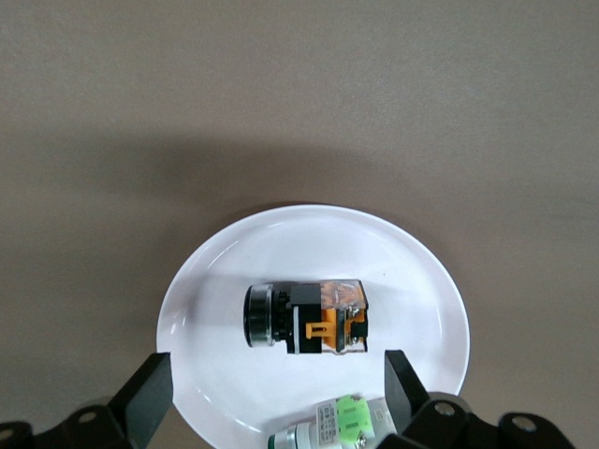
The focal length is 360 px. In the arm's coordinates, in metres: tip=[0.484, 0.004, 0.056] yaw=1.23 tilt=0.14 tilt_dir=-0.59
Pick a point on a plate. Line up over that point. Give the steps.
Plate: pixel (211, 299)
Where the gripper would land: (282, 327)
Error right in the picture ≈ -0.046 m
Error up in the picture ≈ 0.000 m
Picture right, in the arm's axes = (cos(yaw), sin(yaw)) = (cos(1.23), sin(1.23)) = (0.334, 0.942)
Picture up, in the arm's axes = (-sin(yaw), cos(yaw)) = (-0.942, 0.334)
Move = error right × picture right + error up × picture up = -0.046 × (0.334, 0.942) + 0.000 × (-0.942, 0.334) = (-0.015, -0.043) m
New position = tip + move = (0.484, 0.004) + (-0.015, -0.043) = (0.469, -0.039) m
Distance to move = √((-0.015)² + (-0.043)²) = 0.046 m
Lined up before moving (within 0.02 m)? 0.046 ≥ 0.02, so no
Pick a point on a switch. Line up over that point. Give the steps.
Switch: pixel (304, 319)
Where the gripper would land: (282, 327)
Error right in the picture ≈ 0.012 m
Error up in the picture ≈ 0.005 m
Picture right, in the arm's axes = (cos(yaw), sin(yaw)) = (cos(1.23), sin(1.23)) = (0.334, 0.942)
Picture up, in the arm's axes = (-sin(yaw), cos(yaw)) = (-0.942, 0.334)
Move = error right × picture right + error up × picture up = 0.012 × (0.334, 0.942) + 0.005 × (-0.942, 0.334) = (-0.001, 0.013) m
New position = tip + move = (0.484, 0.004) + (-0.001, 0.013) = (0.483, 0.017) m
Distance to move = √((-0.001)² + 0.013²) = 0.013 m
Lined up before moving (within 0.02 m)? 0.013 < 0.02, so yes
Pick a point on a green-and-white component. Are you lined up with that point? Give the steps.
Green-and-white component: pixel (342, 424)
Where the gripper would land: (282, 327)
Error right in the picture ≈ 0.035 m
Error up in the picture ≈ -0.074 m
Picture right, in the arm's axes = (cos(yaw), sin(yaw)) = (cos(1.23), sin(1.23)) = (0.334, 0.942)
Picture up, in the arm's axes = (-sin(yaw), cos(yaw)) = (-0.942, 0.334)
Move = error right × picture right + error up × picture up = 0.035 × (0.334, 0.942) + (-0.074) × (-0.942, 0.334) = (0.081, 0.008) m
New position = tip + move = (0.484, 0.004) + (0.081, 0.008) = (0.565, 0.012) m
Distance to move = √(0.081² + 0.008²) = 0.081 m
Lined up (within 0.02 m)? 0.081 ≥ 0.02, so no
